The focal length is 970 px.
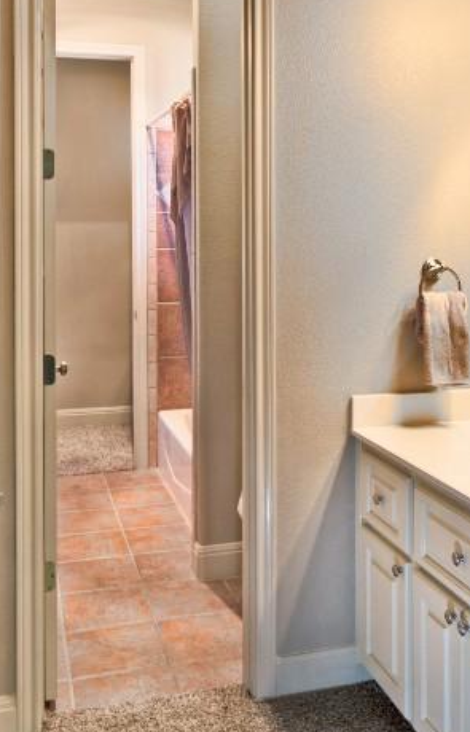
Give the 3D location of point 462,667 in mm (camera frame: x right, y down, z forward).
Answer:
(514, 681, 2150)

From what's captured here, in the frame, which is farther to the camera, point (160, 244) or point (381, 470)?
point (160, 244)

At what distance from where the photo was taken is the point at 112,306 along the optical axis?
6572 mm

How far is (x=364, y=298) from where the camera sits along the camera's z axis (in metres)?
2.86

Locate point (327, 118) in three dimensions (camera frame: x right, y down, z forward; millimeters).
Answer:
(263, -701, 2790)

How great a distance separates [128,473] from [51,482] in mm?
2847

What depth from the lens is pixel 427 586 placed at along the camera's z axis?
2349 mm

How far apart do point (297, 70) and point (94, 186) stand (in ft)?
12.8

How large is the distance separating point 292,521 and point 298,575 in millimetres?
166

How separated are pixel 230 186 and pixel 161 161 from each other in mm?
1724

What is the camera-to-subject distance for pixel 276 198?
276 centimetres

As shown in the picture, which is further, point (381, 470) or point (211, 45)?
point (211, 45)

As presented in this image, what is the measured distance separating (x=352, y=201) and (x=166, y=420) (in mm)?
2716

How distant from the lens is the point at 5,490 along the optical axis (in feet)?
8.55

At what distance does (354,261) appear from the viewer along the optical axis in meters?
2.85

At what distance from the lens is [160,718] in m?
2.73

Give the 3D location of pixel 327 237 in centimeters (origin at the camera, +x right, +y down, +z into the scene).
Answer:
(27, -37, 281)

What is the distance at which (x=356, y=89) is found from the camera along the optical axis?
9.23ft

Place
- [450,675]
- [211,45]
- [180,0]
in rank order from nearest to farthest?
[450,675] → [211,45] → [180,0]

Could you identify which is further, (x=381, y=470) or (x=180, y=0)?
(x=180, y=0)

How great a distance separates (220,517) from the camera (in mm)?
3899

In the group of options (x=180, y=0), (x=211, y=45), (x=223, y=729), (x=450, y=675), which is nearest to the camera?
(x=450, y=675)

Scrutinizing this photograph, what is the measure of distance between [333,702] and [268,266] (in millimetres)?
1279
